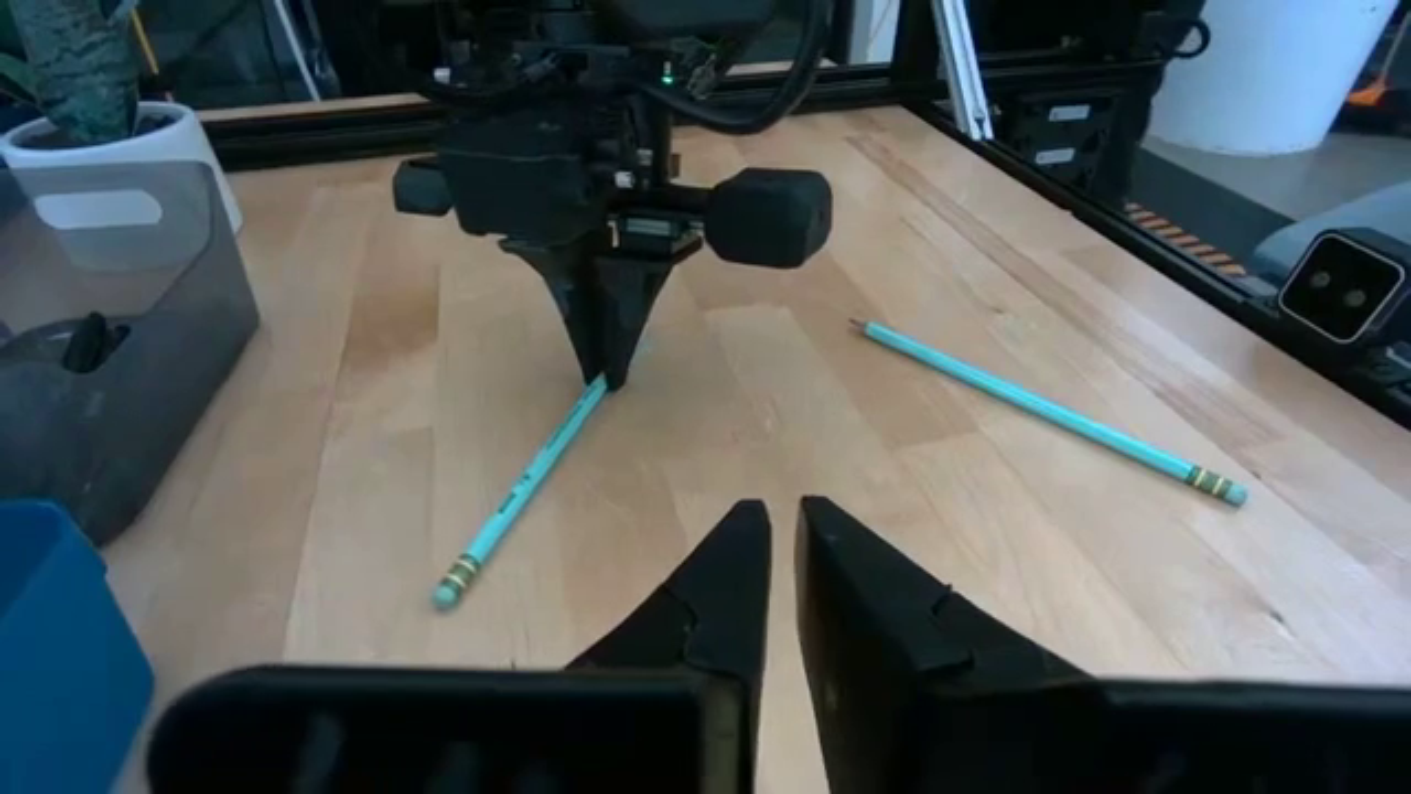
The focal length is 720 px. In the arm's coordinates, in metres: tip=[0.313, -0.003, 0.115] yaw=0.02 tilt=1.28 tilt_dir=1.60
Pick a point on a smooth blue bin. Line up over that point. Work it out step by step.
Smooth blue bin: at (76, 671)
Where the gripper would land: below the picture
Offset right in the picture ≈ -0.181 m
Offset up in the picture ≈ 0.031 m
Picture right, in the arm's axes = (cos(yaw), sin(yaw)) = (cos(0.02), sin(0.02)) = (1.000, 0.020)
Picture up, in the arm's axes = (-sin(yaw), cos(yaw)) = (-0.020, 1.000)
Move = offset right · picture right + offset up · picture up = -0.181 · (1.000, 0.020) + 0.031 · (-0.020, 1.000) = (-0.182, 0.027) m
New position = tip + move = (0.313, -0.003) + (-0.182, 0.027) = (0.131, 0.024) m
Length of the move = √((-0.182)² + 0.027²) = 0.184 m
Lined up before the move (within 0.02 m)? 0.184 ≥ 0.02, so no
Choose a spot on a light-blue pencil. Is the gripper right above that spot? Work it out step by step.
Light-blue pencil: at (497, 526)
Where the gripper would land: below the picture
Offset right in the picture ≈ -0.095 m
Offset up in the picture ≈ 0.112 m
Picture right, in the arm's axes = (cos(yaw), sin(yaw)) = (cos(0.02), sin(0.02)) = (1.000, 0.020)
Picture up, in the arm's axes = (-sin(yaw), cos(yaw)) = (-0.020, 1.000)
Move = offset right · picture right + offset up · picture up = -0.095 · (1.000, 0.020) + 0.112 · (-0.020, 1.000) = (-0.097, 0.110) m
New position = tip + move = (0.313, -0.003) + (-0.097, 0.110) = (0.216, 0.107) m
Length of the move = √((-0.097)² + 0.110²) = 0.147 m
Lined up (within 0.02 m)? 0.147 ≥ 0.02, so no
